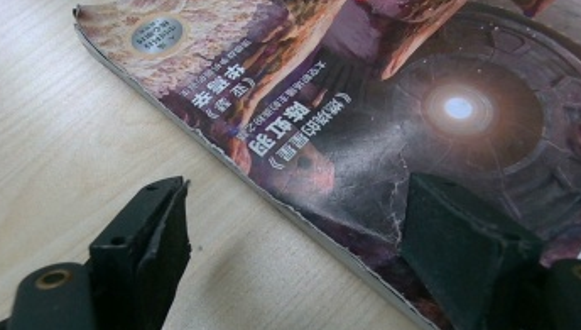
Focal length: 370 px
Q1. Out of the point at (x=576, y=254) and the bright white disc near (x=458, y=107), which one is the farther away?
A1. the bright white disc near (x=458, y=107)

